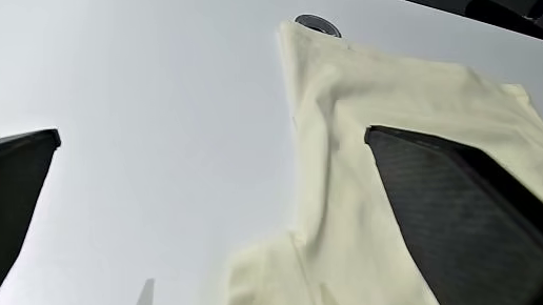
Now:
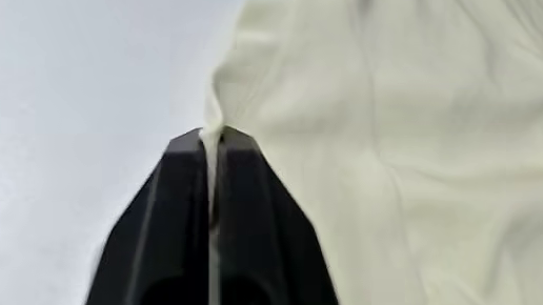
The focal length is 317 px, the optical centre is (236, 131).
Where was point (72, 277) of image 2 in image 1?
out of view
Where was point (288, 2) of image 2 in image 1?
[261, 244]
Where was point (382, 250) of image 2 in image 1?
out of view
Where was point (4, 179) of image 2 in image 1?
out of view
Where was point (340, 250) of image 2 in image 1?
out of view
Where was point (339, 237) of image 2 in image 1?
out of view
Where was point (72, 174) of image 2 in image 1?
out of view
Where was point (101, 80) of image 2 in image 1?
out of view
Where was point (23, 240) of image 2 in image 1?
out of view
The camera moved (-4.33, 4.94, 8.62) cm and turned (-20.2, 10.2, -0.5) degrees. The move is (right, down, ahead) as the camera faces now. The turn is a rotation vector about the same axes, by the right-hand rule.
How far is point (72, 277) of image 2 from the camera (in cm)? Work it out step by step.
In image 1: out of view, so can't triangulate
Depth ≈ 7.3 cm
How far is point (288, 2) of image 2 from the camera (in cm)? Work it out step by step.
In image 1: (261, 244)
Lens distortion: small
Without the rotation = (261, 244) rotated by (20.2, -10.2, 0.5) degrees = (204, 128)
Parallax in y = 128 − 2 = 126 px
Pixels from centre = 128 − 131 = -3 px
Depth = (focal length × move down − pixels from centre × move ahead) ÷ parallax = (317 × 4.94 − (-3) × 8.62) ÷ 126 = (1565.98 − (-25.86)) ÷ 126 = 1591.84 ÷ 126 = 12.6 cm
